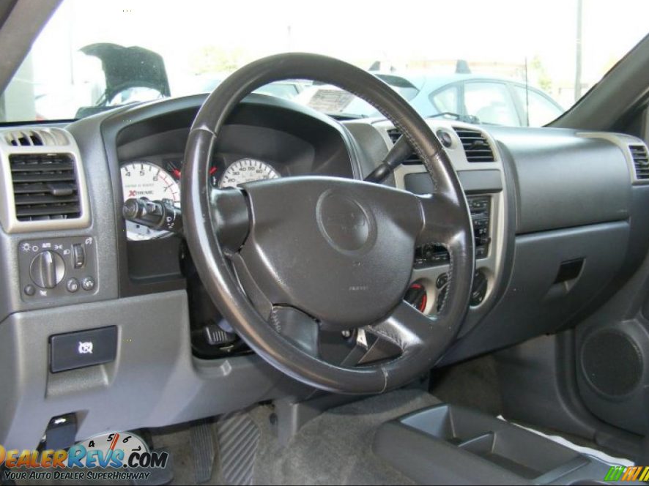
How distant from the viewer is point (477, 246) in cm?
184

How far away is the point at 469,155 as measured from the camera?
73.1 inches

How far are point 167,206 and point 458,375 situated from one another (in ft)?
5.73

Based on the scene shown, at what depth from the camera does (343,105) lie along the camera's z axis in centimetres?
194

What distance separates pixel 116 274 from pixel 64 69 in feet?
1.85

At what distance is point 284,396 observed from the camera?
5.89ft

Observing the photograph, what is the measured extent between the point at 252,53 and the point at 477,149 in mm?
730

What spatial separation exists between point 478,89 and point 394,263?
52.0 inches

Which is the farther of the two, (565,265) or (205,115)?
(565,265)

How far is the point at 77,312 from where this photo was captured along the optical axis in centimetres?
129

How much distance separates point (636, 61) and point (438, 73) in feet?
2.15

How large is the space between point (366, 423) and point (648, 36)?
5.05ft

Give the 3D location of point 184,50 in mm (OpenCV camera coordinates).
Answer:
(-356, -491, 1739)

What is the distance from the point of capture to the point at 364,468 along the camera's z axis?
1806mm

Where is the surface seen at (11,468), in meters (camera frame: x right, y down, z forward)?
(-0.84, 0.60, 1.85)

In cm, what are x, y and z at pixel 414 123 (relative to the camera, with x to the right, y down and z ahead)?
(18, -24, 138)

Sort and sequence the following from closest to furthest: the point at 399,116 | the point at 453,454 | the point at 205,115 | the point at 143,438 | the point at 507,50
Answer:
1. the point at 205,115
2. the point at 399,116
3. the point at 453,454
4. the point at 143,438
5. the point at 507,50

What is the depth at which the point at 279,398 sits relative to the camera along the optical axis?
182 cm

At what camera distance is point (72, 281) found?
4.18 feet

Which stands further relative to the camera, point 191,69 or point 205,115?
point 191,69

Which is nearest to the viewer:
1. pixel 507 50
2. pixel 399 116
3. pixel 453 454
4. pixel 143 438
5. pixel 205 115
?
pixel 205 115

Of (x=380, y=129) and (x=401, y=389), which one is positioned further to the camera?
(x=401, y=389)

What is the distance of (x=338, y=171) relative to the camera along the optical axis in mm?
1627
